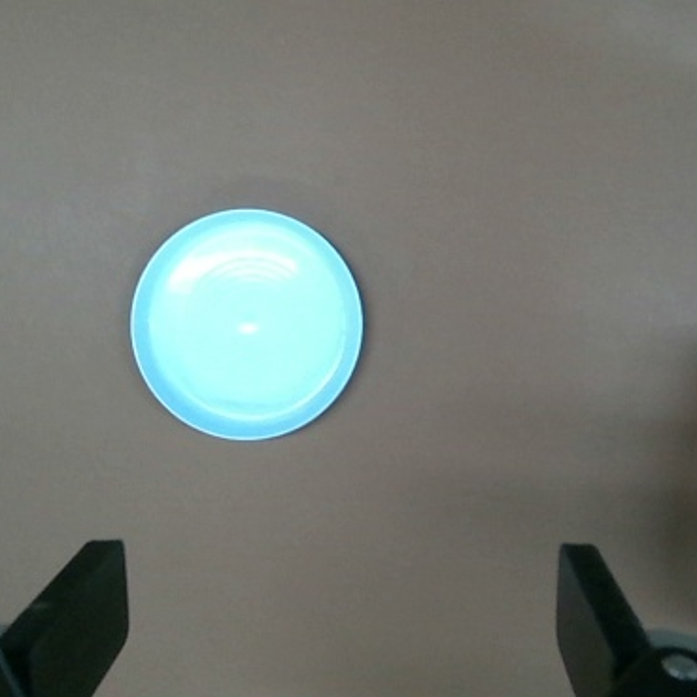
Let me know whether the blue plate at (250, 323) exceeds 130 mm in width. Format: JSON
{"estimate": true}
How far does the camera sit from the blue plate at (250, 323)? I need it in mm. Format: JSON
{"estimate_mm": 599}
